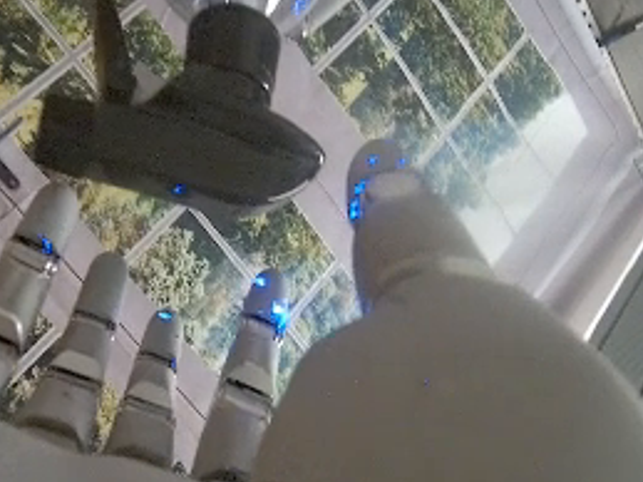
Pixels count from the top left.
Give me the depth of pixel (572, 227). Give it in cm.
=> ~105.1 centimeters
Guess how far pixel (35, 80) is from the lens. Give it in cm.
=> ~59.9 centimeters
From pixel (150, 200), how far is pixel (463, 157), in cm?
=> ~50.9 centimeters
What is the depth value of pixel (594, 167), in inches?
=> ~43.5 inches
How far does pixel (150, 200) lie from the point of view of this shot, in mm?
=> ~650 millimeters
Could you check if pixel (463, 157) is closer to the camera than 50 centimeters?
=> no
